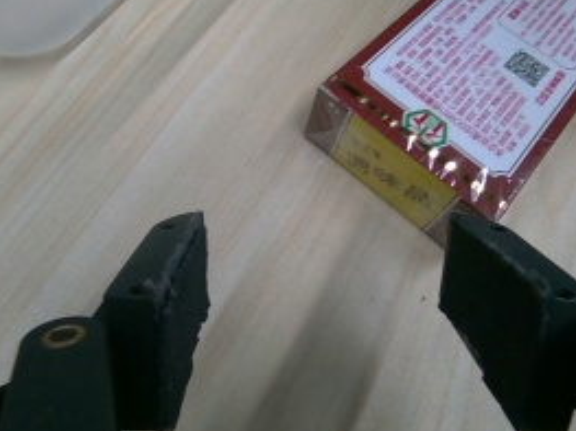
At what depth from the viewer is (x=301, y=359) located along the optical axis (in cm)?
12.4

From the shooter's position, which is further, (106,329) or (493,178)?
(493,178)

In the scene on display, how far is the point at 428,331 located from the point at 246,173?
6.9 cm

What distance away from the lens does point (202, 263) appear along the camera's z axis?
0.303 ft

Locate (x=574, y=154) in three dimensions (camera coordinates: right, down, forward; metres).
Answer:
(0.101, -0.021, 0.166)

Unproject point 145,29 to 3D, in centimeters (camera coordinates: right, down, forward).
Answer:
(-4.8, -6.3, 16.1)

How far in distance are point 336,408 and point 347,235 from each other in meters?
0.048

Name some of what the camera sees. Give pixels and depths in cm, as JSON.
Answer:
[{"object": "box", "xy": [478, 82], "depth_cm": 13.9}]

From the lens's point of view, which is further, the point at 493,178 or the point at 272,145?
the point at 272,145

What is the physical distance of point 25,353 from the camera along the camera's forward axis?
0.201 ft

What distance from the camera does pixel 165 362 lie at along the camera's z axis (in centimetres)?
7.0

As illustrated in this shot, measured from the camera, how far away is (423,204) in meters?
0.136

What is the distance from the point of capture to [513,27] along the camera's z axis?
0.150 meters

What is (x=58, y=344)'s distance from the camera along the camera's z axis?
6.3 centimetres

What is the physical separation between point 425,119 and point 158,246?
0.277 ft

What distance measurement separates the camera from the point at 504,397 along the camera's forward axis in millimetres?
77

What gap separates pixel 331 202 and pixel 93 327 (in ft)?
0.295

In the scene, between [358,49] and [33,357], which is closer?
[33,357]
